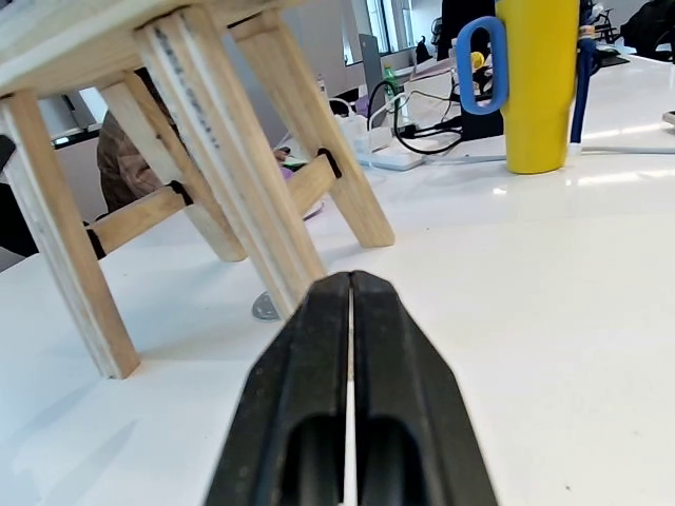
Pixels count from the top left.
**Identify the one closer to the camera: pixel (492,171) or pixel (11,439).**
pixel (11,439)

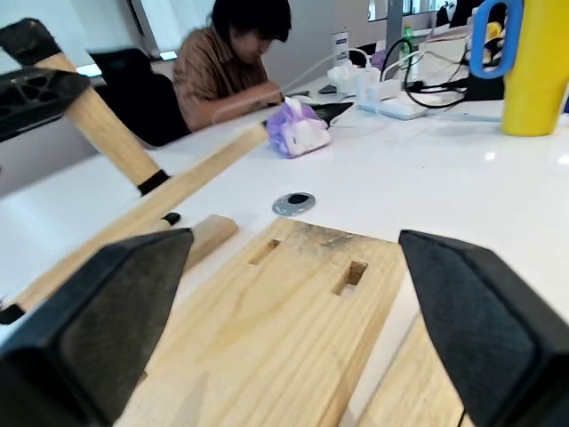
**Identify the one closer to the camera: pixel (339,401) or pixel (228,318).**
pixel (339,401)

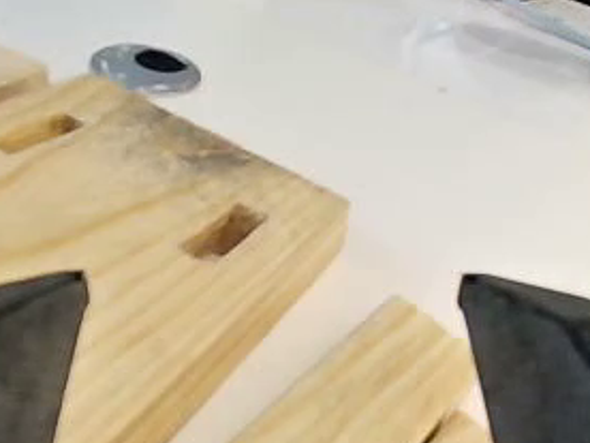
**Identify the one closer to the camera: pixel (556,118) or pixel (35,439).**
pixel (35,439)

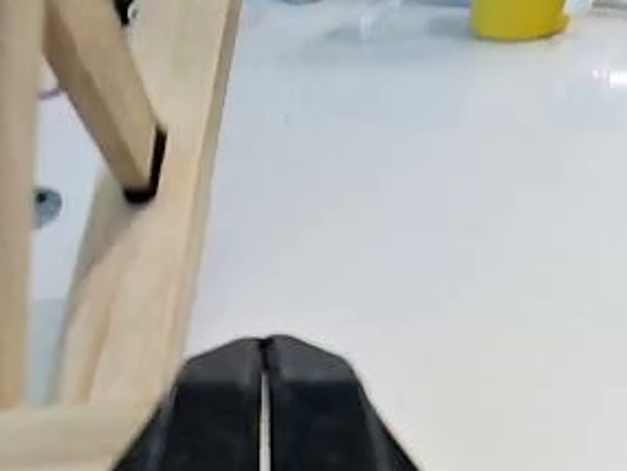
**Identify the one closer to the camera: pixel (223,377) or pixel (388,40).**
pixel (223,377)

